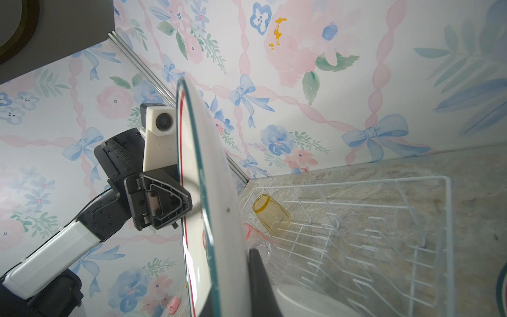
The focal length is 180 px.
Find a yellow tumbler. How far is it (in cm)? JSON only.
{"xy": [271, 214], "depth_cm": 49.6}
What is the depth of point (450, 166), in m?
0.345
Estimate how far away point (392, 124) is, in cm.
41.5
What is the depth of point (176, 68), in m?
0.755
